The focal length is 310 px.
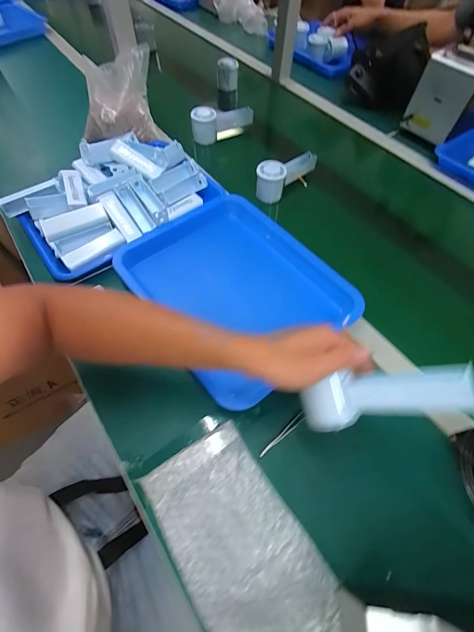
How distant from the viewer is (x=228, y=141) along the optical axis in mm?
754

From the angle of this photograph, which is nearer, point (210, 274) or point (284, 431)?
point (284, 431)

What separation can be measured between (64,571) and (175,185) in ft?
1.87

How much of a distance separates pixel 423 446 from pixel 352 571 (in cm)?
17.3

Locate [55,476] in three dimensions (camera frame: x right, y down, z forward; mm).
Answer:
(-269, 238, 455)

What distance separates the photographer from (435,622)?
235 millimetres

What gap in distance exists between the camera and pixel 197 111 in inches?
26.64

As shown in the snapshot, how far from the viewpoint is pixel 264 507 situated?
340 millimetres

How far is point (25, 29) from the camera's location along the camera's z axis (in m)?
1.07

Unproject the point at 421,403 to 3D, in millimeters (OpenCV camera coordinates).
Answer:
(158, 75, 262)

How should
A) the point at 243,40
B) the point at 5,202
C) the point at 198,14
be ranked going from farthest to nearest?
the point at 198,14 → the point at 243,40 → the point at 5,202

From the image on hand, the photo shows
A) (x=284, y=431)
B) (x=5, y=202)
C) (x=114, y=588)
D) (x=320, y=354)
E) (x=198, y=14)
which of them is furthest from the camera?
(x=198, y=14)

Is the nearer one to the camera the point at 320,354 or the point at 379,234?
the point at 320,354

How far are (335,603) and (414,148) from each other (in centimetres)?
89.0

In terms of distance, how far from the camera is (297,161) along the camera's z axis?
624 mm

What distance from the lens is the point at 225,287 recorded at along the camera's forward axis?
0.57 meters

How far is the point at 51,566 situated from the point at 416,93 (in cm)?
104.0

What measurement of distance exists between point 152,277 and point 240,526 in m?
0.39

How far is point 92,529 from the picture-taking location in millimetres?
435

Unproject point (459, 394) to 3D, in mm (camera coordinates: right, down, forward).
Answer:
(180, 64, 248)

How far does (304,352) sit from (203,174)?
460 millimetres

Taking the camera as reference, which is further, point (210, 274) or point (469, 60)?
point (469, 60)

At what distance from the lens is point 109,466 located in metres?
0.52
